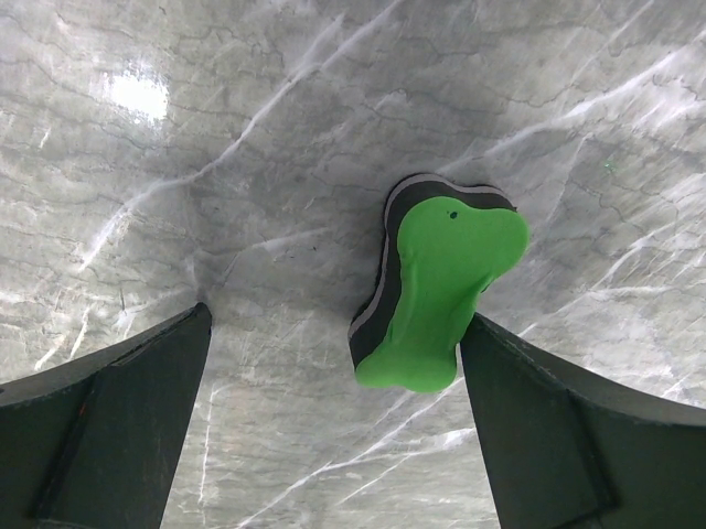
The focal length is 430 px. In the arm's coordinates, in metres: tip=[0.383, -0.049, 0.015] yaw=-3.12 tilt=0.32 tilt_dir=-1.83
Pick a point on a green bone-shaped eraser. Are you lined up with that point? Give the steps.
Green bone-shaped eraser: pixel (441, 291)
Spot straight below the gripper: (333, 308)
Offset right in the picture ≈ 0.031 m
Offset up in the picture ≈ 0.021 m
Picture right, in the arm's axes = (cos(yaw), sin(yaw)) = (cos(-3.12), sin(-3.12)) = (-1.000, -0.022)
Picture up, in the arm's axes = (-sin(yaw), cos(yaw)) = (0.022, -1.000)
Move = offset right * picture right + offset up * picture up = 0.031 * (-1.000, -0.022) + 0.021 * (0.022, -1.000) = (-0.031, -0.022) m
New position = tip + move = (0.383, -0.049) + (-0.031, -0.022) = (0.352, -0.071) m
Length of the move = sqrt((-0.031)^2 + (-0.022)^2) = 0.038 m
Lined up (within 0.02 m)? 0.038 >= 0.02, so no
